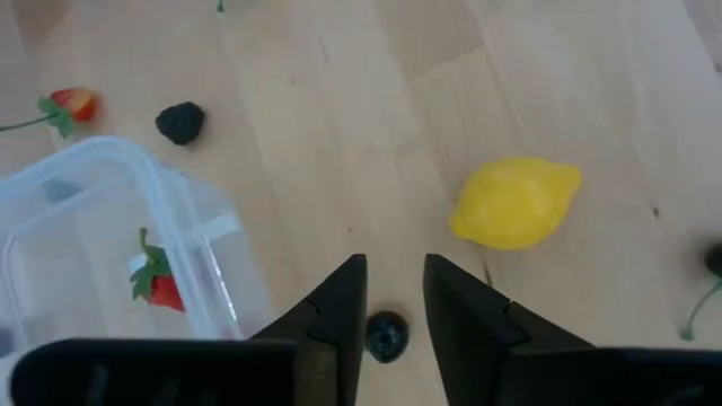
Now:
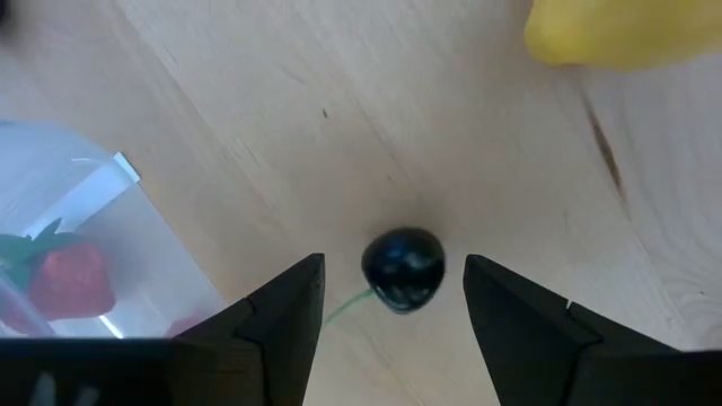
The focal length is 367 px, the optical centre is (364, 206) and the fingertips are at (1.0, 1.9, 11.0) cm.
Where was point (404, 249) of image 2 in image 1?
[388, 323]
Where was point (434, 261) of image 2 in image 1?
[402, 335]
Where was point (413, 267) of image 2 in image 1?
[390, 336]
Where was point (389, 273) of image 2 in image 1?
[377, 336]
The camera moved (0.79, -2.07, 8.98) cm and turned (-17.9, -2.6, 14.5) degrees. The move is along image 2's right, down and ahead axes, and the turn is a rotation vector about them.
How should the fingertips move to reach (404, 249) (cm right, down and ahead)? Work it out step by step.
Same point in image 1: (388, 323)
Lens distortion: small
Corrected for the turn = (388, 323) rotated by (17.9, 2.6, -14.5) degrees = (417, 195)
Parallax in y = 195 − 249 = -54 px
Pixels from centre = 195 − 206 = -11 px
Depth = (focal length × move down − pixels from centre × move ahead) / parallax = (367 × (-2.07) − (-11) × 8.98) / (-54) = (-759.69 − (-98.78)) / (-54) = -660.91 / (-54) = 12.2 cm
Right of the camera = (x − centre x) × depth / focal length = (404 − 364) × 12.2 / 367 = 1.3 cm
Down from the camera = (y − centre y) × depth / focal length = (249 − 206) × 12.2 / 367 = 1.4 cm
From the fingertips = (right, down, depth) − fingertips = (1.3, 1.4, 12.2) − (1.0, 1.9, 11.0) = (0.3, -0.5, 1.2) cm
Between the fingers? maybe
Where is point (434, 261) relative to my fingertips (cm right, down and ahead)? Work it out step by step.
Same point in image 1: (402, 335)
Lens distortion: small
Corrected for the turn = (402, 335) rotated by (17.9, 2.6, -14.5) degrees = (432, 202)
Parallax in y = 202 − 261 = -59 px
Pixels from centre = 202 − 206 = -4 px
Depth = (focal length × move down − pixels from centre × move ahead) / parallax = (367 × (-2.07) − (-4) × 8.98) / (-59) = (-759.69 − (-35.92)) / (-59) = -723.77 / (-59) = 12.3 cm
Right of the camera = (x − centre x) × depth / focal length = (434 − 364) × 12.3 / 367 = 2.3 cm
Down from the camera = (y − centre y) × depth / focal length = (261 − 206) × 12.3 / 367 = 1.8 cm
From the fingertips = (right, down, depth) − fingertips = (2.3, 1.8, 12.3) − (1.0, 1.9, 11.0) = (1.3, -0.1, 1.3) cm
Between the fingers? maybe
